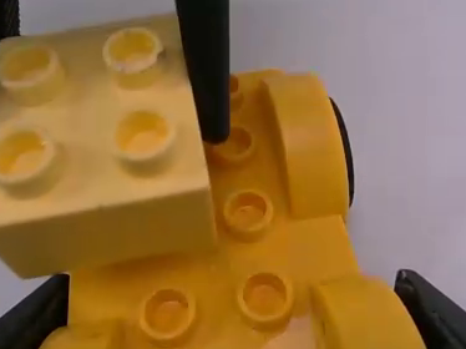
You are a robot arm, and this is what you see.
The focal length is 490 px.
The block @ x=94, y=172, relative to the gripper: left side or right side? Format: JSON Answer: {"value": "left"}
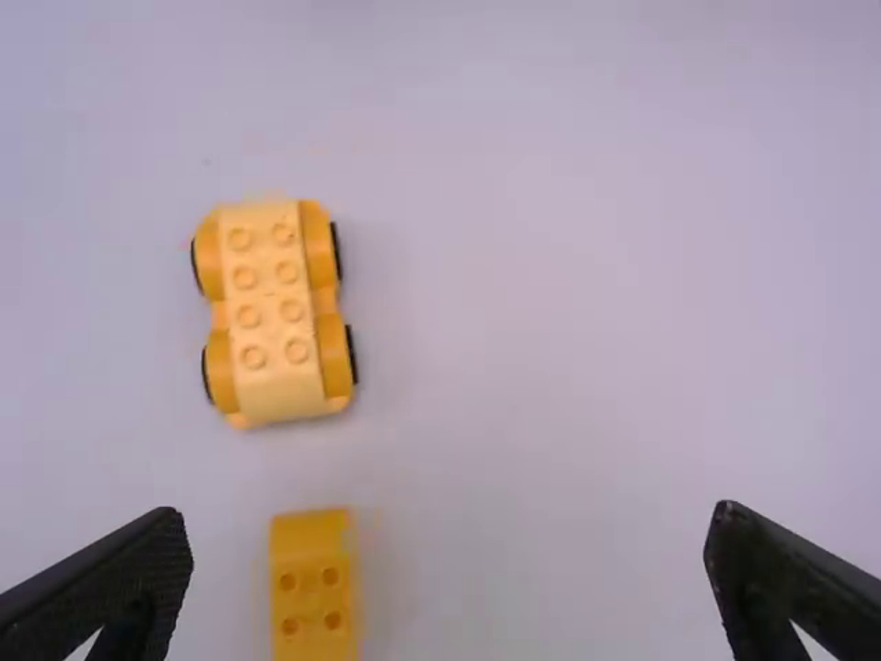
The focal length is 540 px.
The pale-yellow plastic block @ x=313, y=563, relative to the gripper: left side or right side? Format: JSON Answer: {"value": "left"}
